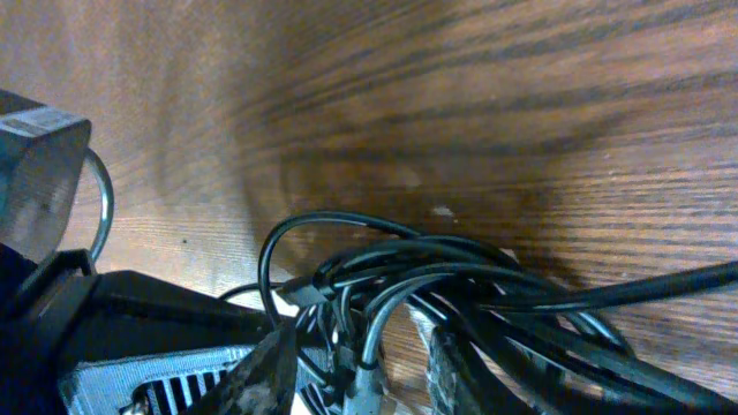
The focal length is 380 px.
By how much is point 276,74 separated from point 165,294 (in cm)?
8.7

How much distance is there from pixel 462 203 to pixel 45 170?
0.105 m

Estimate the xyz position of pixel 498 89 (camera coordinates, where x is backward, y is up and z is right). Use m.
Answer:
(-0.087, 0.027, 0.031)

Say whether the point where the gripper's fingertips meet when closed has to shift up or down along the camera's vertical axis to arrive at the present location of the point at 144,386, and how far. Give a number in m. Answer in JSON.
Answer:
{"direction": "down", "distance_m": 0.020}

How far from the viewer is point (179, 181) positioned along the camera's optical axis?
0.207 metres

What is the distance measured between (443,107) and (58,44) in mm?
302

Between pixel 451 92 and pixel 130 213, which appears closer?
pixel 451 92

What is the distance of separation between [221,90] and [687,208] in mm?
156

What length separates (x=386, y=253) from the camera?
10.3cm

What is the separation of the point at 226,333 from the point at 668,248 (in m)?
0.125

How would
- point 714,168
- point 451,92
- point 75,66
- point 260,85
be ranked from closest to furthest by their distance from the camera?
point 714,168 < point 451,92 < point 260,85 < point 75,66

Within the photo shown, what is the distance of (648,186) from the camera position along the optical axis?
0.244ft

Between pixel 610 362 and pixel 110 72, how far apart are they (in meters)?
0.273

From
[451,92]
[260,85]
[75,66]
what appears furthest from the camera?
[75,66]

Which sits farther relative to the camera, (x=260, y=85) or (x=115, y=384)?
(x=260, y=85)

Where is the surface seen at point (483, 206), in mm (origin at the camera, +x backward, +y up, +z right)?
(-98, 0, 31)

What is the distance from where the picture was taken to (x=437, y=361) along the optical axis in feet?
0.276

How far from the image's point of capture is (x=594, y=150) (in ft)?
0.257

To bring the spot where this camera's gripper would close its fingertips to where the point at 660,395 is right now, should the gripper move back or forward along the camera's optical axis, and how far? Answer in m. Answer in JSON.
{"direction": "back", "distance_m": 0.017}

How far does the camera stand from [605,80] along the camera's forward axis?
7.3 cm

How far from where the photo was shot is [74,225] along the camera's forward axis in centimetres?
39.3

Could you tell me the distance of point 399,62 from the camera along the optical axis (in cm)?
10.0

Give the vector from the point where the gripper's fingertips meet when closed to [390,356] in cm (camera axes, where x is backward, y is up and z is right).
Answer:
(-4.6, -2.2, 0.9)

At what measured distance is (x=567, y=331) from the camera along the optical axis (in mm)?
84

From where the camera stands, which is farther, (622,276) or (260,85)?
(260,85)

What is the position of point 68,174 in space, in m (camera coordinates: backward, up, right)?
(-0.104, 0.009, -0.083)

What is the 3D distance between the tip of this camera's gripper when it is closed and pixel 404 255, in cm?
2.5
